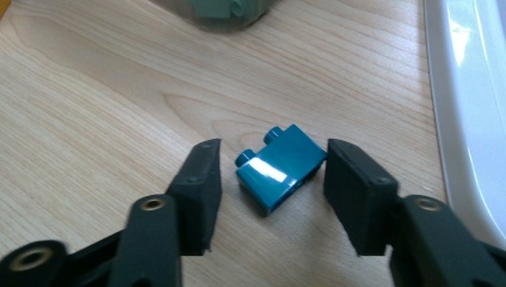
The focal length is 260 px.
the teal brick seen at (281, 168) width - 1.8 cm
the teal brick seen at (281, 168) longest visible dimension - 3.0 cm
